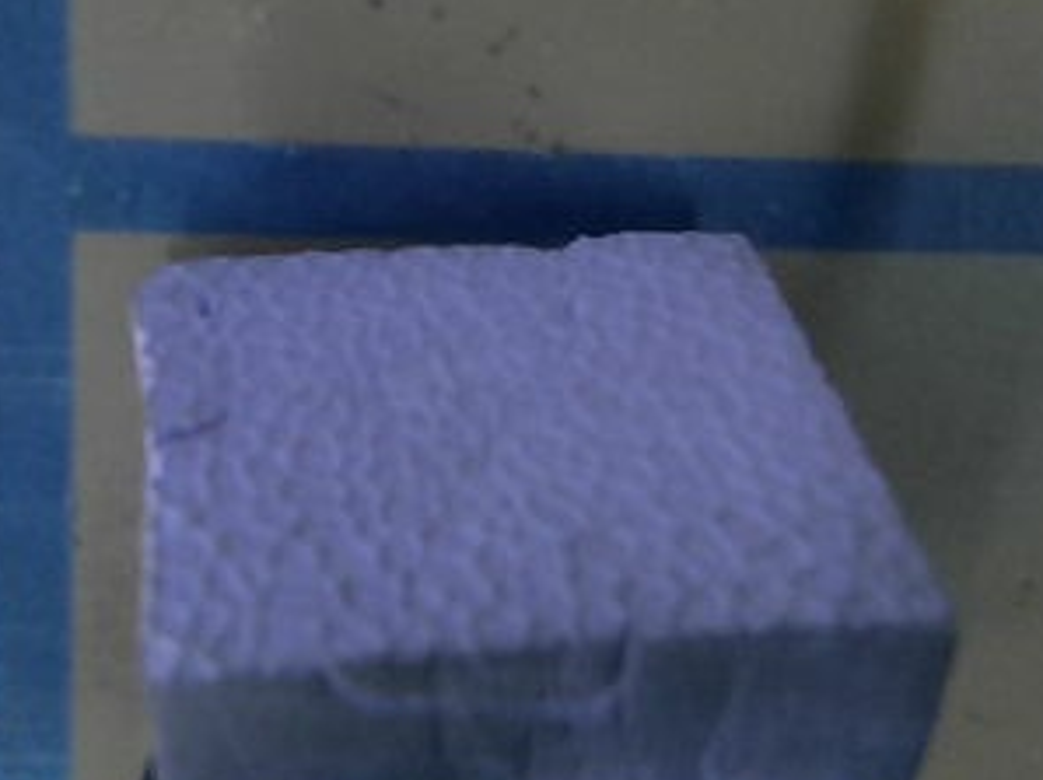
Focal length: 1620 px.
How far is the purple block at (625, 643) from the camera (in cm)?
11.3
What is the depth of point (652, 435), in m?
0.131
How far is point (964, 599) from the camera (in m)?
0.190
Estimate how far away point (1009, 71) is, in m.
0.162
